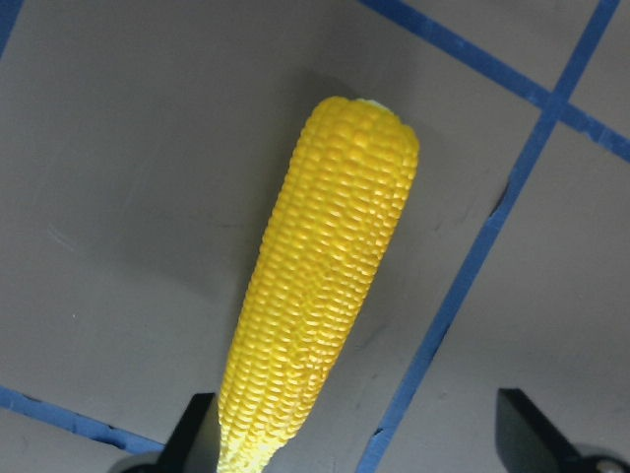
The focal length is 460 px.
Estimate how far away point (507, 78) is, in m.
0.22
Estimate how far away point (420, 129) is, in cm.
21.8
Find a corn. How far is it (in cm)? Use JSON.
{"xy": [345, 192], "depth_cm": 17.4}
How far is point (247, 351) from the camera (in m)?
0.19
